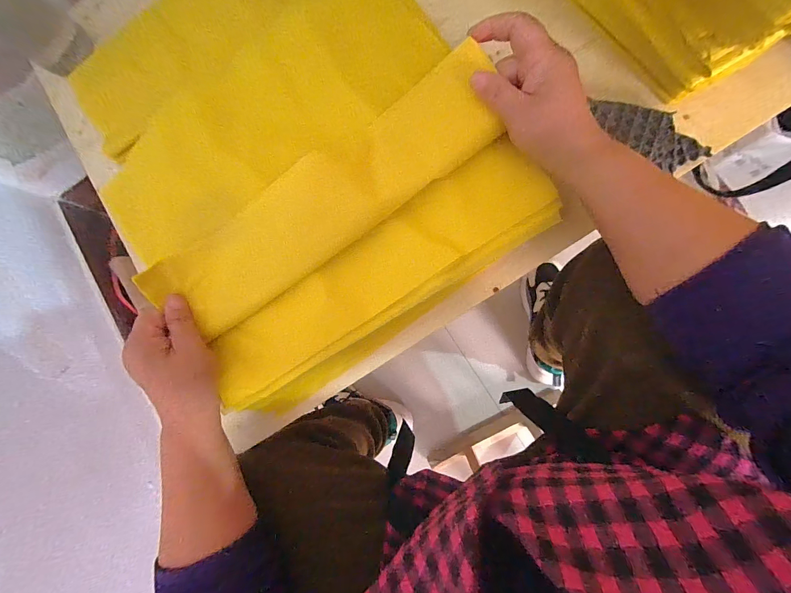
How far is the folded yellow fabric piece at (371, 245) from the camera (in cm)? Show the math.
Endpoints: (150, 300), (488, 56)
True size ≈ 37.1 cm
Size in the image = sqrt((488 - 150)^2 + (300 - 56)^2) = 417 px
Focal length ≈ 330 px
Depth = focal length * true size / size in the image = 330 * 37.1 / 417 = 29.4 cm
